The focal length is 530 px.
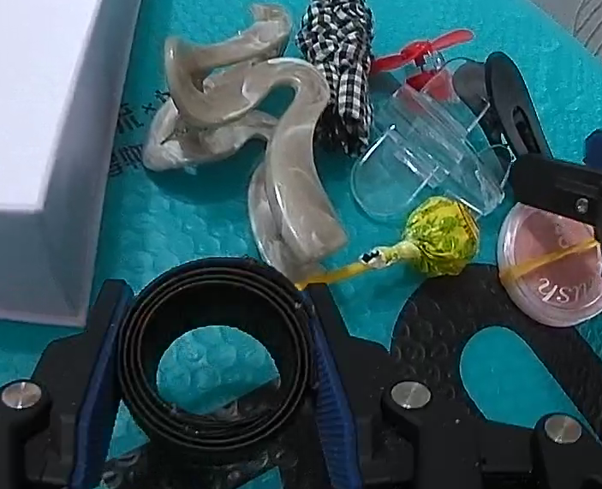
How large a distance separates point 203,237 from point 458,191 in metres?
0.095

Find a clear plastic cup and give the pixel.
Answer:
(426, 153)

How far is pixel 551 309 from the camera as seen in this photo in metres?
0.175

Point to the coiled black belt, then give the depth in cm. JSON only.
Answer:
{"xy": [218, 367], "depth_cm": 15.1}

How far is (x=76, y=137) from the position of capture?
127mm

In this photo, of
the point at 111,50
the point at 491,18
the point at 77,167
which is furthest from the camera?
the point at 491,18

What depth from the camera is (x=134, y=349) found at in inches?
3.86

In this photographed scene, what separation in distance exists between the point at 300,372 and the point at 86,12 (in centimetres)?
20.2

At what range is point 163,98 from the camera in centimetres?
20.3

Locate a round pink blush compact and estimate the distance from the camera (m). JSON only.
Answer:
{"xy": [551, 277], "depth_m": 0.178}

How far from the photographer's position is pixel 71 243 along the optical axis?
0.129 m

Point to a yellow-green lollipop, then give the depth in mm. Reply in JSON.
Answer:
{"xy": [444, 243], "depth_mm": 167}

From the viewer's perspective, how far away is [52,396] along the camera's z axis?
78 millimetres

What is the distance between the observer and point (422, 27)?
0.266 m

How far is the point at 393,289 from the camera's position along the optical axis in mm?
177

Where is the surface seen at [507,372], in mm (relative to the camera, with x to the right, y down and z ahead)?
(72, 46, 169)

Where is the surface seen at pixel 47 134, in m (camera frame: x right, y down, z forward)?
(-0.094, -0.040, 0.177)

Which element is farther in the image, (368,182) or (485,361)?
(368,182)

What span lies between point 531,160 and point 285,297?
112 millimetres

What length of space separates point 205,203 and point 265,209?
32 millimetres

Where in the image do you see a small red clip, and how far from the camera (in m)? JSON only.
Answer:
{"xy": [422, 55], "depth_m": 0.216}

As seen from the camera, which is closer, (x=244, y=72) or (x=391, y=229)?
(x=244, y=72)

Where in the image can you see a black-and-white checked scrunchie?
[336,68]
